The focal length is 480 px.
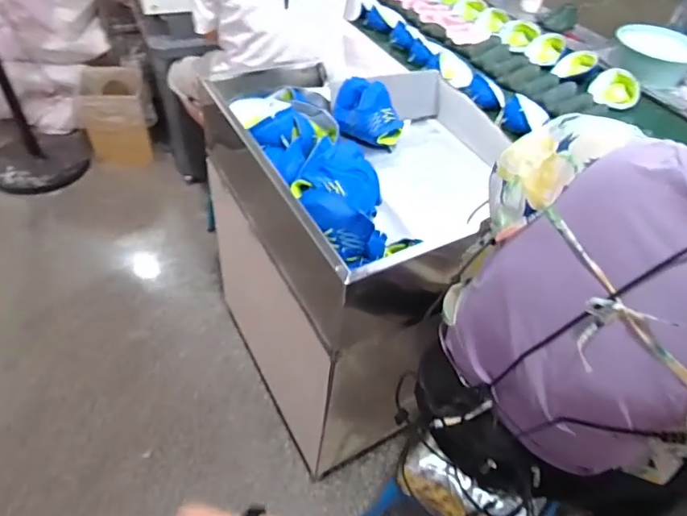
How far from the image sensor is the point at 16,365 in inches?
60.58

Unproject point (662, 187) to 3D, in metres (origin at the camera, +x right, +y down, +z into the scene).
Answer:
(0.338, -0.075, 0.506)

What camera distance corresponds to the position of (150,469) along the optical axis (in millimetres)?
1378

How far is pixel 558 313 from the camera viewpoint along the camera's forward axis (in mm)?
587

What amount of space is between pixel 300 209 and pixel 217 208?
2.111ft

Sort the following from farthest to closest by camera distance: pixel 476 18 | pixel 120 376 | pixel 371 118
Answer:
pixel 476 18 > pixel 120 376 > pixel 371 118

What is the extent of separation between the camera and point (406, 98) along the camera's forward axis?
1.444 metres

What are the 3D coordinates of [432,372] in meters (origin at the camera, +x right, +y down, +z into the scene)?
(0.160, 0.206, 0.856)

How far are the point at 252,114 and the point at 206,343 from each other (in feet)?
2.842

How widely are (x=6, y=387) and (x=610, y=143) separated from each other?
1.742 metres

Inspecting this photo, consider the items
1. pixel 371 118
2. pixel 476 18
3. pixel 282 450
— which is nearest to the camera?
pixel 371 118

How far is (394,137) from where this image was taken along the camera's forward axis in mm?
1322

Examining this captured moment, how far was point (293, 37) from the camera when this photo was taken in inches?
52.12

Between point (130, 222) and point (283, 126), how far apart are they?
4.294 feet

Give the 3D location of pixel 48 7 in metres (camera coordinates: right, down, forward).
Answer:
(-1.248, -1.059, 2.023)

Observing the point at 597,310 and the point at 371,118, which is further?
the point at 371,118

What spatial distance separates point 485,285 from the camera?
0.691 m

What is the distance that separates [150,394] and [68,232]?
0.915 meters

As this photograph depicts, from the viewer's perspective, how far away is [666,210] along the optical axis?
19.82 inches

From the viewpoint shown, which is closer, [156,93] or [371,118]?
[371,118]

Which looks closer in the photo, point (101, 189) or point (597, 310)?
point (597, 310)

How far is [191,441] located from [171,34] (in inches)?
55.46

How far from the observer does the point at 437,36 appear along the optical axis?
197.5 centimetres
